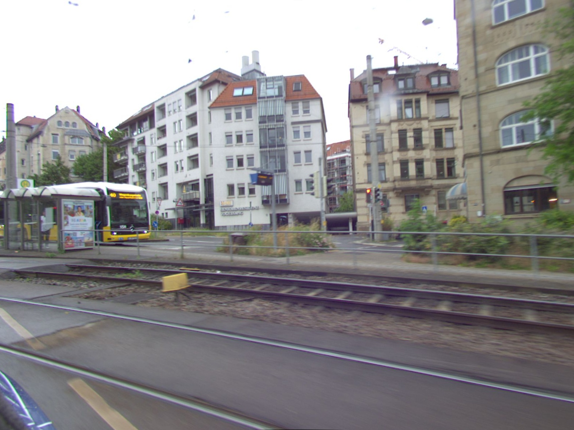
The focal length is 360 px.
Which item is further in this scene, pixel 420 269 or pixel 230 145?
pixel 230 145

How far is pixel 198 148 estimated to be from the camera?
156ft

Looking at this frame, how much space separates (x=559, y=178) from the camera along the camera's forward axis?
17.3 m

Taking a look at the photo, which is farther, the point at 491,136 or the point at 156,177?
the point at 156,177

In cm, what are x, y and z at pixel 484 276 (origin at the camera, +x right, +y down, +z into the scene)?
(471, 141, 834)

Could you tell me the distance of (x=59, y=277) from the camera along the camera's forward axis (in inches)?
389

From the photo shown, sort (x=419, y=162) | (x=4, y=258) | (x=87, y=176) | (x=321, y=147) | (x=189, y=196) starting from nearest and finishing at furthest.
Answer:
(x=4, y=258), (x=419, y=162), (x=321, y=147), (x=189, y=196), (x=87, y=176)

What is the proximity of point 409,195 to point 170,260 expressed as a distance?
31943 millimetres

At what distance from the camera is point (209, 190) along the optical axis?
48.0 m

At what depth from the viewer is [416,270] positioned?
30.3 feet

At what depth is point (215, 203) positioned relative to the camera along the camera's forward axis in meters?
42.2

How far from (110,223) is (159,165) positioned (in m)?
38.4

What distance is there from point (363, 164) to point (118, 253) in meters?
30.1

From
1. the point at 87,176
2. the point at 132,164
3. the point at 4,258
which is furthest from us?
the point at 87,176

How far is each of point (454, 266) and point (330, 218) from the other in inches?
1242

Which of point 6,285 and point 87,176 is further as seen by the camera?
point 87,176

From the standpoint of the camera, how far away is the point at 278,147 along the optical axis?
40345 millimetres

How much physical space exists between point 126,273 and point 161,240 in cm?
1221

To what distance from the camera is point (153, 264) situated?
1161 cm

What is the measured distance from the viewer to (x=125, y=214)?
2008 cm

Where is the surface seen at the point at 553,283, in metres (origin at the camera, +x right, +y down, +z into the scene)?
(5.60, 1.39, 7.31)

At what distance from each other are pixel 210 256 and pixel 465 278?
8862 millimetres

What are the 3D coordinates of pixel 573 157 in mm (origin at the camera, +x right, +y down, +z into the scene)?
(10967, -2164, 13309)
